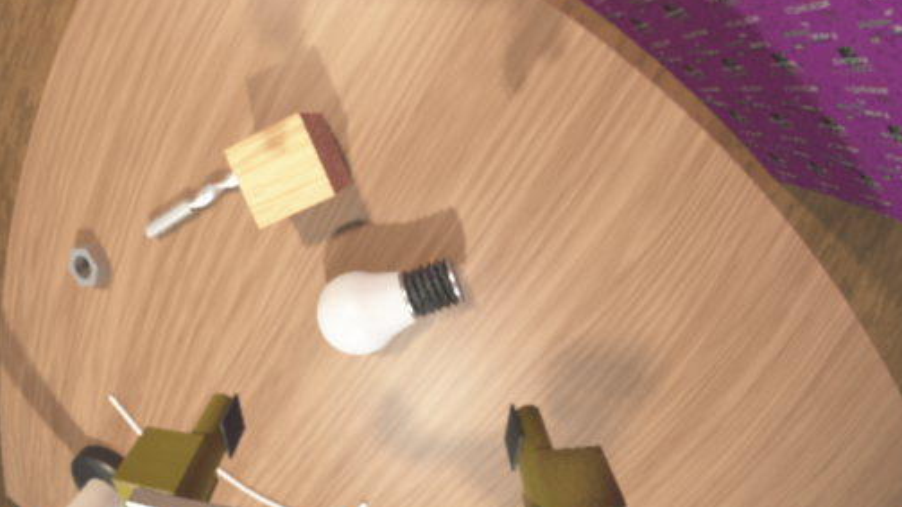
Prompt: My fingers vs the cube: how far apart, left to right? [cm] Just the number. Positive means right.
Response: -4.3

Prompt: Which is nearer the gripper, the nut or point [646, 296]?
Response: point [646, 296]

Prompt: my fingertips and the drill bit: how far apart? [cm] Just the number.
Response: 17.2

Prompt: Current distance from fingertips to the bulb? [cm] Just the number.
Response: 8.9

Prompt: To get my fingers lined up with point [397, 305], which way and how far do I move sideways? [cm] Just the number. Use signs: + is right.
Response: 0.5

